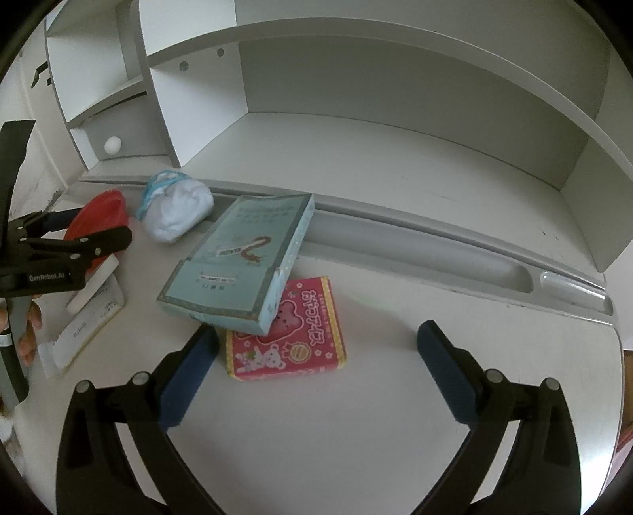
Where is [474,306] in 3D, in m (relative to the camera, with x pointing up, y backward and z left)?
(-0.029, -0.138, -0.107)

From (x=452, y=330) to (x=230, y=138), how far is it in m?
0.300

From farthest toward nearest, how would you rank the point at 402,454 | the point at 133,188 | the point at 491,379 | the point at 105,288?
the point at 133,188, the point at 105,288, the point at 402,454, the point at 491,379

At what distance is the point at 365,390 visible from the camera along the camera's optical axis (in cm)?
11.4

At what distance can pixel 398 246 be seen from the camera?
166 millimetres

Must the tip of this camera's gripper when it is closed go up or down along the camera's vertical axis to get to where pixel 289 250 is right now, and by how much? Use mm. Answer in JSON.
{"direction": "up", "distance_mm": 43}

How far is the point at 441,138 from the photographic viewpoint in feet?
0.880

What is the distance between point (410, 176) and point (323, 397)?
20.3 centimetres

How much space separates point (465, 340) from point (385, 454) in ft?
0.271

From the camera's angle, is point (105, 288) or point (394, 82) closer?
point (105, 288)

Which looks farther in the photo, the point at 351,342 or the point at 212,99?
the point at 212,99

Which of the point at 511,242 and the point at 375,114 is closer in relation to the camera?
the point at 511,242

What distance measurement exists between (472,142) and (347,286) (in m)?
0.287

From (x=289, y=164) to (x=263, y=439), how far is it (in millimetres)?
218

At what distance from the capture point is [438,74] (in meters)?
0.200

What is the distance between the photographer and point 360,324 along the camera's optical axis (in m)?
0.135

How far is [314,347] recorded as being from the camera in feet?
0.358

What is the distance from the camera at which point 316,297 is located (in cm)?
12.4

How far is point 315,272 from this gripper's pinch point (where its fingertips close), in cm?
3.9

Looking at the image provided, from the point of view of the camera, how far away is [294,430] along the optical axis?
102 mm

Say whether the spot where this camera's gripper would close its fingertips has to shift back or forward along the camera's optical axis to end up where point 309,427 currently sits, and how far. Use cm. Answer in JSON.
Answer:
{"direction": "back", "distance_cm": 2.7}

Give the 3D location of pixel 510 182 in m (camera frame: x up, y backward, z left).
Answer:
(0.102, -0.224, -0.244)

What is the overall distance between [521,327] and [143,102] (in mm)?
420

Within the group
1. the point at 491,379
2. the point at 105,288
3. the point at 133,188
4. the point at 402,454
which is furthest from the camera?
the point at 133,188

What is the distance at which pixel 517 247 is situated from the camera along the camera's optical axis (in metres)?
0.166

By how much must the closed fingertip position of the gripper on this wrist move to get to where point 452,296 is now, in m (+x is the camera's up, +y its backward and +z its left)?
(0.015, -0.015, -0.090)

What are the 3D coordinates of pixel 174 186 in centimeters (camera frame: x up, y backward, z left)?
(5.6, -15.4, 10.3)
